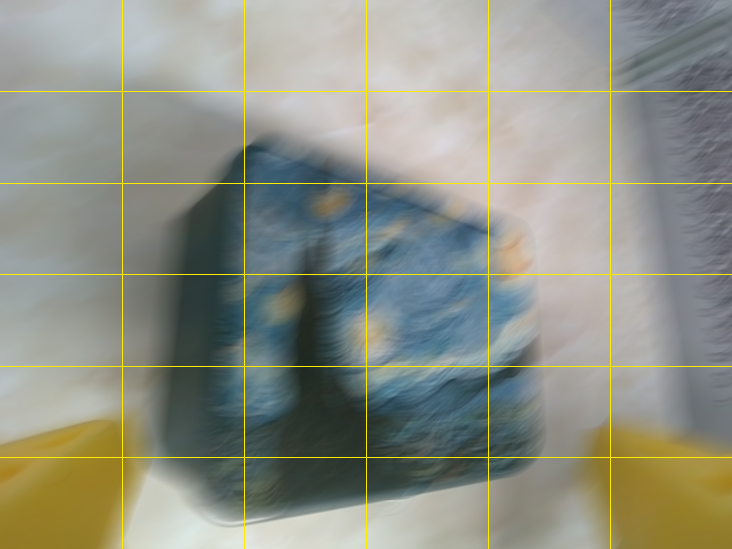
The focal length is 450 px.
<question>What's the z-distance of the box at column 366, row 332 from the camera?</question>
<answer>approx. 0.177 meters</answer>
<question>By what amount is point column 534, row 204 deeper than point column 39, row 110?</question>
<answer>approx. 0.241 meters</answer>
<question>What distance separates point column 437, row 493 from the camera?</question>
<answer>approx. 0.286 meters</answer>
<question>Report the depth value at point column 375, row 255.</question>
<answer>approx. 0.187 meters</answer>
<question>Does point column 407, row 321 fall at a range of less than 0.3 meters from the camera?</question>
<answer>yes</answer>
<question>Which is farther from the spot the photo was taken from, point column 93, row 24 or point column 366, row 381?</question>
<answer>point column 93, row 24</answer>
